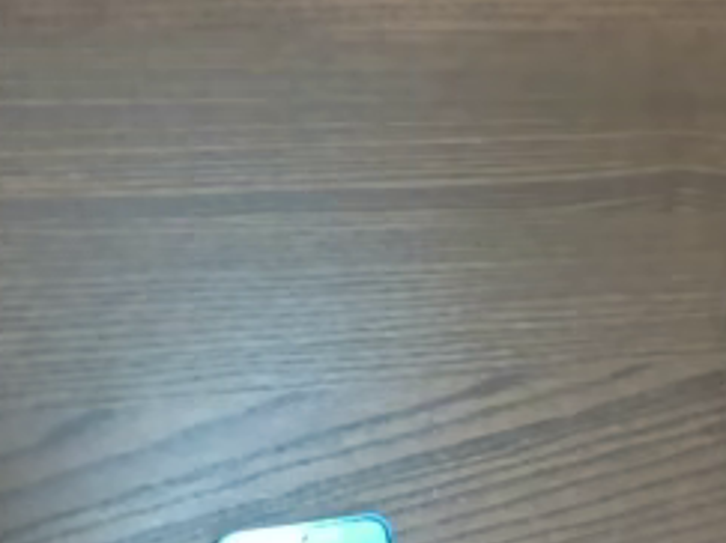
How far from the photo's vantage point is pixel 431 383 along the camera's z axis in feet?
1.450

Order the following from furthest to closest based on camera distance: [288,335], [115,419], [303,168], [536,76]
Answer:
[536,76] → [303,168] → [288,335] → [115,419]

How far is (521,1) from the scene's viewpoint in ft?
1.720

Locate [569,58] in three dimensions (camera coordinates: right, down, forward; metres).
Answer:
(0.109, -0.111, 0.522)

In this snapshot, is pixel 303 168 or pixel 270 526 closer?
pixel 270 526

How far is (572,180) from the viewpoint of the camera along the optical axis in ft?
1.638

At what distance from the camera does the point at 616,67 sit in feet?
1.739

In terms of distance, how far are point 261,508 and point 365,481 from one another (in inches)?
1.88

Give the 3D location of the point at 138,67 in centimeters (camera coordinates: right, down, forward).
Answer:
(-10.0, -9.0, 44.9)

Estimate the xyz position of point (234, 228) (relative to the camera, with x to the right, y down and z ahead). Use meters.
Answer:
(-0.057, -0.018, 0.438)

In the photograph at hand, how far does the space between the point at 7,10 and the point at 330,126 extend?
15.0 centimetres

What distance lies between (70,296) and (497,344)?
193mm

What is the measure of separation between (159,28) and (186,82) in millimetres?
28

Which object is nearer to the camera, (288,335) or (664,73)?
(288,335)

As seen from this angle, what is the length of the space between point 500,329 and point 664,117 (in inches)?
6.37

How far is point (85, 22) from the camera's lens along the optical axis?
1.474ft

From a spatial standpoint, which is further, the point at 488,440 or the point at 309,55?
the point at 309,55

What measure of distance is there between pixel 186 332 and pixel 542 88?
0.745 ft

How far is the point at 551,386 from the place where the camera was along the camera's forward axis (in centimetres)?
45.9

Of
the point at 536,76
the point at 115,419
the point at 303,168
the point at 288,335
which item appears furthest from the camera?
the point at 536,76

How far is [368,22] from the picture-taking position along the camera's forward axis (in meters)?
0.493

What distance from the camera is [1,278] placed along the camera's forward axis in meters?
0.403

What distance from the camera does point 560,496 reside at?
44.3 centimetres
